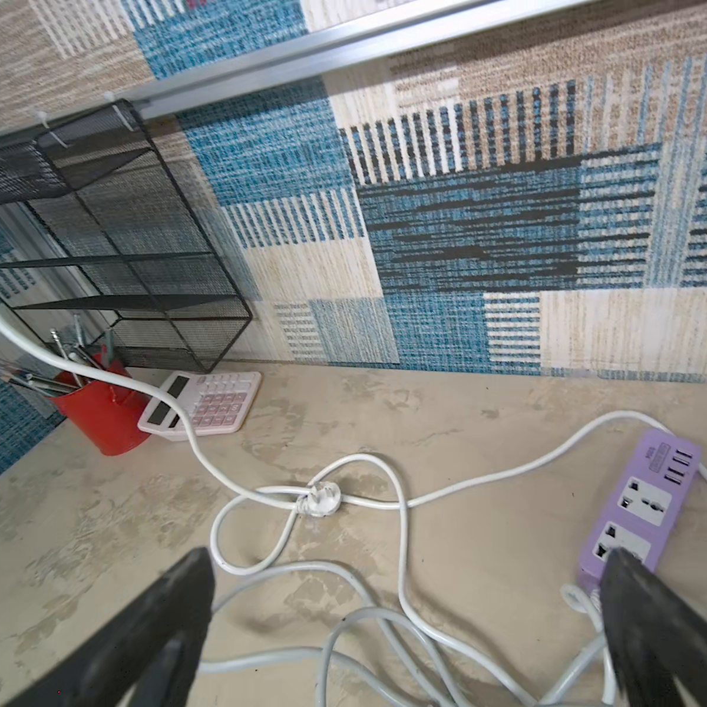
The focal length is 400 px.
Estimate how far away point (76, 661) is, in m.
0.063
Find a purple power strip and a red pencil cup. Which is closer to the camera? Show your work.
Purple power strip: at (645, 504), depth ≈ 34.2 cm
Red pencil cup: at (103, 408), depth ≈ 55.9 cm
Comparison: 34.2 < 55.9
Closer: purple power strip
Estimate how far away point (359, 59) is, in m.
0.364
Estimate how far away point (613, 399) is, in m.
0.471
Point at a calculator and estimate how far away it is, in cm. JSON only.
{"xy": [217, 396], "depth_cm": 61.9}
